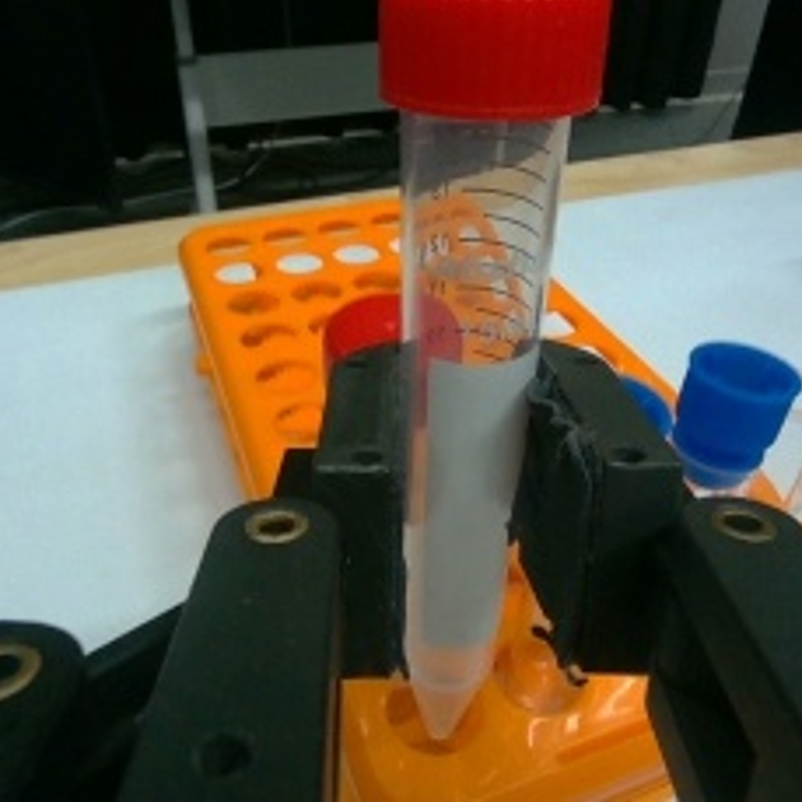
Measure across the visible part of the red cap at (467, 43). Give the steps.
True span ~ 2.1 cm
Opposite edges: (379, 43), (604, 43)
Apparent span = 604 - 379 = 225 px
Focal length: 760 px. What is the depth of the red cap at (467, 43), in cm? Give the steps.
Depth = focal length * true span / apparent span = 760 * 2.1 / 225 = 7.1 cm
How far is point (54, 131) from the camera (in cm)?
155.1
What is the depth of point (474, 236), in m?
0.08
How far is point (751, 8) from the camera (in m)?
2.46
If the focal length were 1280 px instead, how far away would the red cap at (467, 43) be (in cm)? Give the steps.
Depth = focal length * true span / apparent span = 1280 * 2.1 / 225 = 11.9 cm
